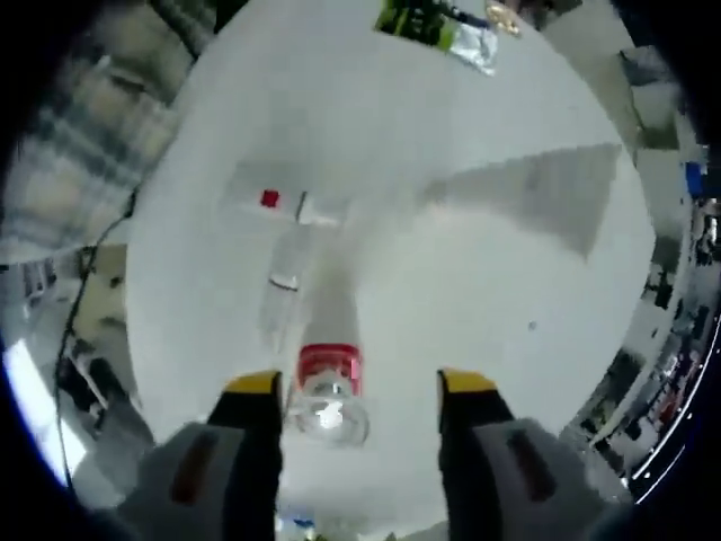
The camera sees the spot at (x=214, y=187) at a depth of 20.4 cm.
The distance from the camera to the spot at (x=368, y=284) is 24.1 cm.
From the lens, the spot at (x=347, y=277) is about 23.7 cm away.
In this image, the spot at (x=461, y=233) is behind the spot at (x=296, y=122) by roughly 3.9 cm.
The camera depth at the spot at (x=377, y=374) is 27.0 cm.
